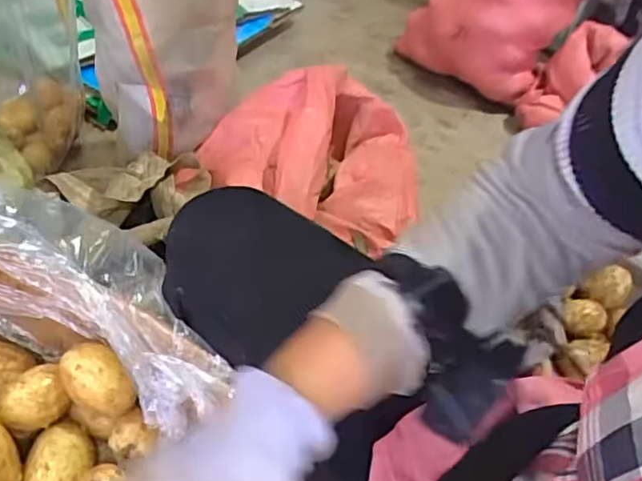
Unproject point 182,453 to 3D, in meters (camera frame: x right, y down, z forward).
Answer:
(-0.068, 0.102, 0.292)

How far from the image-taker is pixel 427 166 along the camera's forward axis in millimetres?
1231

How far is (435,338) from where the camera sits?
0.35 metres

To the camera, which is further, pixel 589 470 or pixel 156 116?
pixel 156 116

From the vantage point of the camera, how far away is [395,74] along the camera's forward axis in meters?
1.46

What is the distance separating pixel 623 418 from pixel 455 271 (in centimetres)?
11.8

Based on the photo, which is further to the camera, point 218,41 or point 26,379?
point 218,41

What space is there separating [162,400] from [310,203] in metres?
0.31

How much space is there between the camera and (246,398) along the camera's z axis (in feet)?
1.03

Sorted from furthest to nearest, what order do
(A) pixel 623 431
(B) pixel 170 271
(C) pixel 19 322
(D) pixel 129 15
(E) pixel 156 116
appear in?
(E) pixel 156 116 > (D) pixel 129 15 > (C) pixel 19 322 > (B) pixel 170 271 > (A) pixel 623 431

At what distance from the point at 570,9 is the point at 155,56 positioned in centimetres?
93.7

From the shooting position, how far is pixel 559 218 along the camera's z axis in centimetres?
37.1

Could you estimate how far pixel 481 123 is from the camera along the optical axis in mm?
1347

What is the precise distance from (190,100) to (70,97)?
43.8cm

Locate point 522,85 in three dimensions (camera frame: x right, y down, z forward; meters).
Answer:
(0.418, -0.334, 1.365)

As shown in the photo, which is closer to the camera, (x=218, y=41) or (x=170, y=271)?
(x=170, y=271)

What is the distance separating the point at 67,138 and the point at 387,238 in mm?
589

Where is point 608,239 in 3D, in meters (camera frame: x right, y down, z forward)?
(0.158, -0.001, 0.369)

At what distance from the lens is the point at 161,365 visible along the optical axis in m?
0.45

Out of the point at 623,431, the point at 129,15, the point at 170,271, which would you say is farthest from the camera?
the point at 129,15

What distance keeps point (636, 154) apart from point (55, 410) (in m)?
0.47

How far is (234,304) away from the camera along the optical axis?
0.48 m

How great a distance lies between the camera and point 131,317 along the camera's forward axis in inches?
18.83
